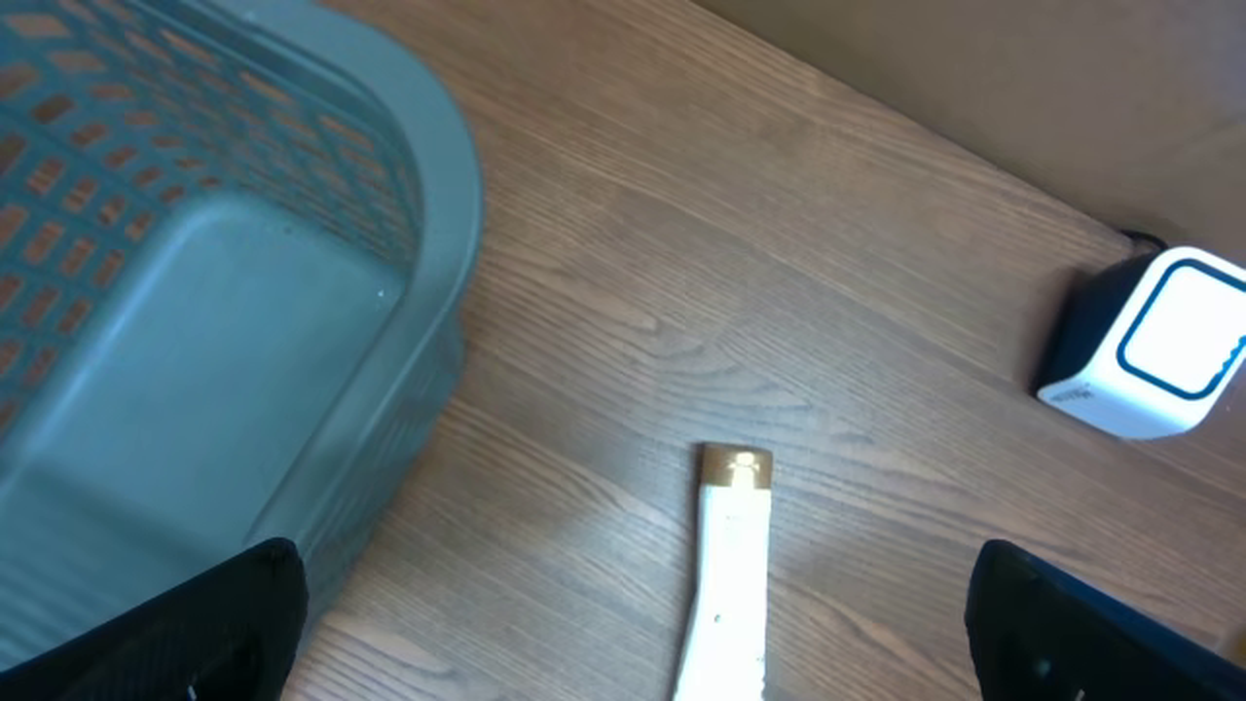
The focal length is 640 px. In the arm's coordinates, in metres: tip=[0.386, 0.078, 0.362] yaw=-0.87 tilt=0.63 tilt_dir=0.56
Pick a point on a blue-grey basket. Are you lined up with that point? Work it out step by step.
Blue-grey basket: at (287, 312)
Going straight down, the gripper lands at: (571, 484)
Offset right in the image: about -0.204 m
Offset up in the image: about 0.116 m
Image right, in the arm's axes = (cos(yaw), sin(yaw)) = (cos(-0.87), sin(-0.87)) = (0.645, -0.764)
Image up, in the arm's axes = (-sin(yaw), cos(yaw)) = (0.764, 0.645)
Move = offset right * image right + offset up * image up = -0.204 * (0.645, -0.764) + 0.116 * (0.764, 0.645) = (-0.043, 0.231) m
New position = tip + move = (0.386, 0.078) + (-0.043, 0.231) = (0.343, 0.309) m
Length of the move = sqrt((-0.043)^2 + 0.231^2) = 0.235 m
Lined up (within 0.02 m)? 0.235 >= 0.02, so no
